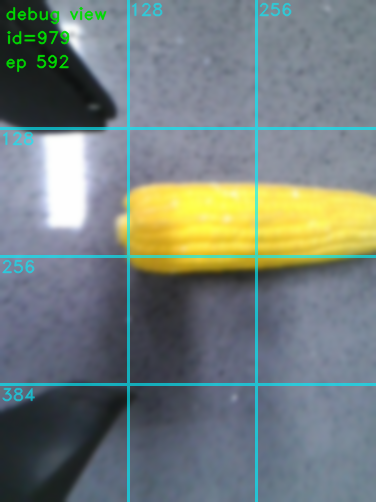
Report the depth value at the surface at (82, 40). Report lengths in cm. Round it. 24 centimeters
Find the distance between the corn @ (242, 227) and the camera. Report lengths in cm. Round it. 21 centimeters
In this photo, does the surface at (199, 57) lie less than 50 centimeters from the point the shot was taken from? yes
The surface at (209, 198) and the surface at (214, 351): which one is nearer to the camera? the surface at (209, 198)
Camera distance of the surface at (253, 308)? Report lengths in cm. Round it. 26 centimeters
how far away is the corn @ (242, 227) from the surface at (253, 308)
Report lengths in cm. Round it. 7 centimeters
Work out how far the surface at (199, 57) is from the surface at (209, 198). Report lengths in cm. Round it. 11 centimeters
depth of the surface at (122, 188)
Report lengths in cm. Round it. 25 centimeters
